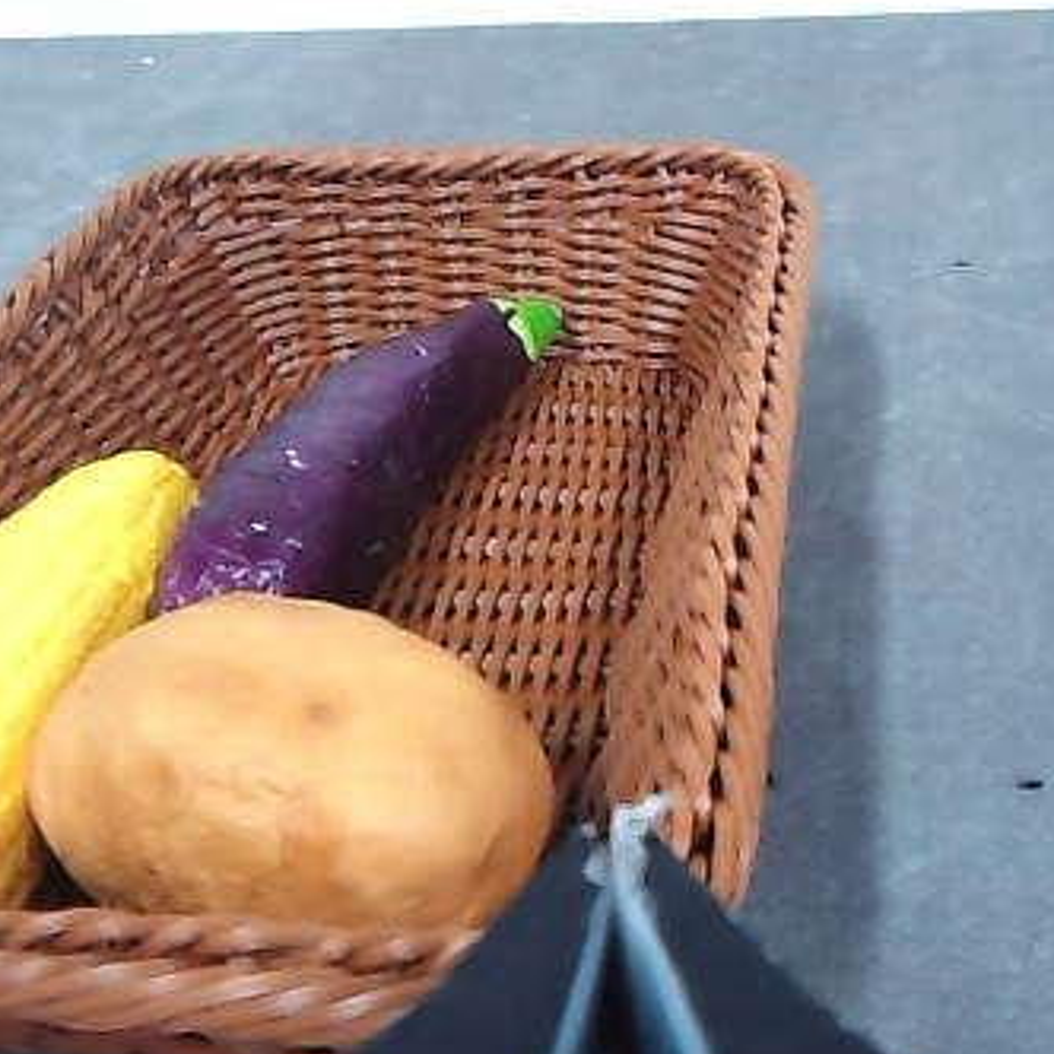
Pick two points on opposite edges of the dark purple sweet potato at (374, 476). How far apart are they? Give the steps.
Actual size ≈ 3.9 cm
Edge pixels: (284, 414), (425, 512)
Apparent size = √((425 - 284)² + (512 - 414)²) = 172 px
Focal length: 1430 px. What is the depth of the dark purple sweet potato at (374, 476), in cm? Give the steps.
Depth = focal length × actual size / apparent size = 1430 × 3.9 / 172 = 32.4 cm
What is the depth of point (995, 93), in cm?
59.4
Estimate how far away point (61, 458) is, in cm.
33.6
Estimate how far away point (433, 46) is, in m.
0.69
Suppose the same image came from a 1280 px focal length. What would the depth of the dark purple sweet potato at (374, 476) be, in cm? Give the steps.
Depth = focal length × actual size / apparent size = 1280 × 3.9 / 172 = 29.0 cm
